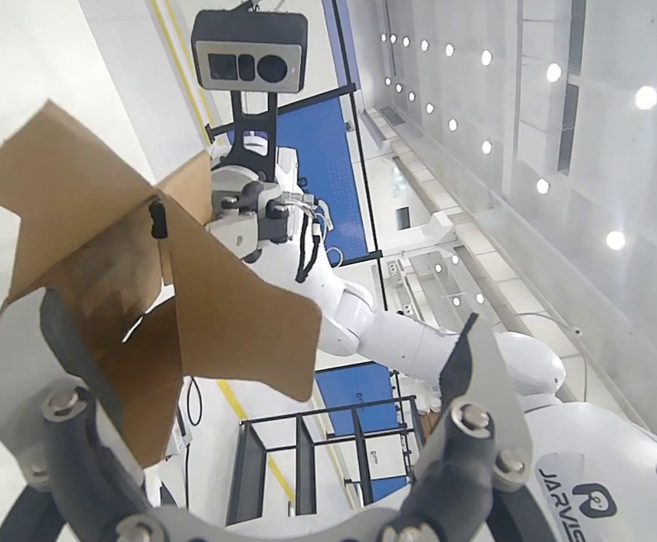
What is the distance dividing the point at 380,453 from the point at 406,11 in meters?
6.733

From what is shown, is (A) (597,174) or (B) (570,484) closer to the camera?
(B) (570,484)

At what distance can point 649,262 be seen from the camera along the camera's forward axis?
390.1cm

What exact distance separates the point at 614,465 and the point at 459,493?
1.350 ft

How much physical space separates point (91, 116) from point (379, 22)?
733.4cm

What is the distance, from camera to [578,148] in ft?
14.437

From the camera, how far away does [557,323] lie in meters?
4.958

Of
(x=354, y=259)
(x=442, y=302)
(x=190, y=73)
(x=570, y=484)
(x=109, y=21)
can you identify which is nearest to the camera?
(x=570, y=484)

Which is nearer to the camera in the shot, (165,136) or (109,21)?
(109,21)

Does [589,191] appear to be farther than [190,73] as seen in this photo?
Yes

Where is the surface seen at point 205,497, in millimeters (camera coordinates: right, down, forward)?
(-566, 1061, 1564)

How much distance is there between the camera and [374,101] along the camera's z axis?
7.120m

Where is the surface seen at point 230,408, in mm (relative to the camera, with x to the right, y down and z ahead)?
(-581, 825, 2095)

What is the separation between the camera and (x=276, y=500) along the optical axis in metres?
2.438

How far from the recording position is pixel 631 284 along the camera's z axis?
412.9 centimetres

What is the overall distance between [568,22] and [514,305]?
10.811 ft

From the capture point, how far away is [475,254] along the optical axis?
5869 mm

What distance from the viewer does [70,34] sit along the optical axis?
0.437 meters

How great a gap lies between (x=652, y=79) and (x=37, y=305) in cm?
480.2

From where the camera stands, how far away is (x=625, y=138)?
3872 mm

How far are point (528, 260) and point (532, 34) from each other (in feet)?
9.014

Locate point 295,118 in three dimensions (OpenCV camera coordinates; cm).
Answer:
(-25.7, -116.6, 286.9)

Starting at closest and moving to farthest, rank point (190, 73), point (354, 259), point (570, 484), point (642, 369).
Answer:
1. point (570, 484)
2. point (190, 73)
3. point (354, 259)
4. point (642, 369)
